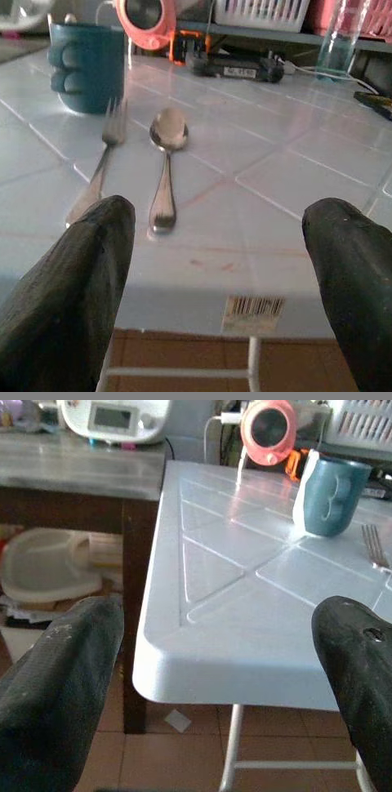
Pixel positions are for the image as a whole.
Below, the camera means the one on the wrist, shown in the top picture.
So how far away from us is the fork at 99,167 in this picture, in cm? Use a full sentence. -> Seen from the camera, the fork at 99,167 lies at a depth of 24.7 centimeters.
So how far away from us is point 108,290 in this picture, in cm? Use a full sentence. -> Seen from the camera, point 108,290 lies at a depth of 7.5 centimeters.
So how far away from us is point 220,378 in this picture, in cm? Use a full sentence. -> Seen from the camera, point 220,378 lies at a depth of 83.7 centimeters.
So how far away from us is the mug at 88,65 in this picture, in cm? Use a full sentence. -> Seen from the camera, the mug at 88,65 lies at a depth of 33.0 centimeters.
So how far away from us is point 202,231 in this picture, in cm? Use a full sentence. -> Seen from the camera, point 202,231 lies at a depth of 19.4 centimeters.
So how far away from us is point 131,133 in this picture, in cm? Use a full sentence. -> Seen from the camera, point 131,133 lies at a depth of 31.5 centimeters.
